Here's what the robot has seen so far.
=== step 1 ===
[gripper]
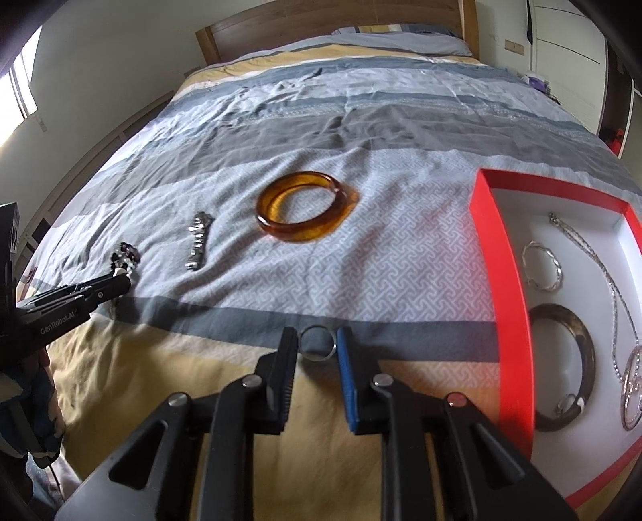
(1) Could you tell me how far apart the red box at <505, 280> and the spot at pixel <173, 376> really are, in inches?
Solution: 7.8
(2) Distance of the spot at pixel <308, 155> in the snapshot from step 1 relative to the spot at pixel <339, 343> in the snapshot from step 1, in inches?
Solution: 7.9
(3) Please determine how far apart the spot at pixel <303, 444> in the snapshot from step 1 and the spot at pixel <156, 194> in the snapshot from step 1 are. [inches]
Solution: 13.4
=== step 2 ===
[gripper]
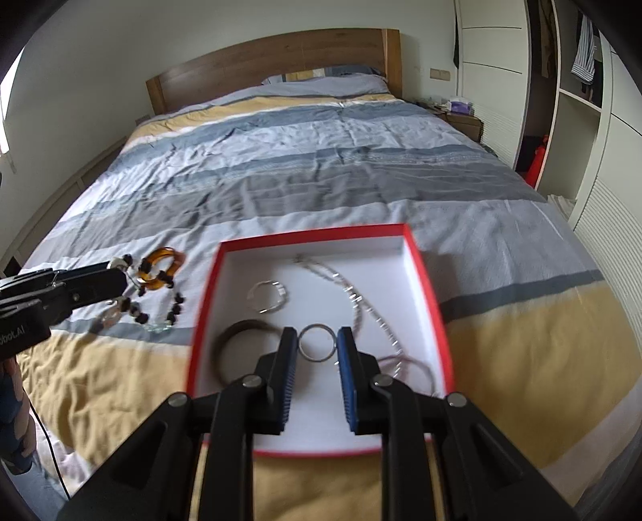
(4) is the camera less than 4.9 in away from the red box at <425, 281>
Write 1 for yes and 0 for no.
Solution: 0
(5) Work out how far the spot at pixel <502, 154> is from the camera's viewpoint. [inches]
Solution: 41.3
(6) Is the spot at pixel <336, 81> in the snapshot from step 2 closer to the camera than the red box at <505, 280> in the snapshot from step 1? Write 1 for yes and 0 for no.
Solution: 0
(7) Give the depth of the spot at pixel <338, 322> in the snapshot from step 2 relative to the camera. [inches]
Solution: 8.9
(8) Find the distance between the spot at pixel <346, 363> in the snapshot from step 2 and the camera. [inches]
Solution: 3.6
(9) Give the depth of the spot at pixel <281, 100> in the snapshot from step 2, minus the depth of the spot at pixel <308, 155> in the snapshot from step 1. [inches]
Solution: 32.5
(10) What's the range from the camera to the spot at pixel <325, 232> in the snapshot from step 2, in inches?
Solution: 10.0
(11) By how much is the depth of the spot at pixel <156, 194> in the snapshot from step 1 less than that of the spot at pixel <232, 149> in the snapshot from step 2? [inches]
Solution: 14.3
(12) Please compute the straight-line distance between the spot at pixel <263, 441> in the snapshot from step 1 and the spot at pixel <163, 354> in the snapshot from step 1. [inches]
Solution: 3.5
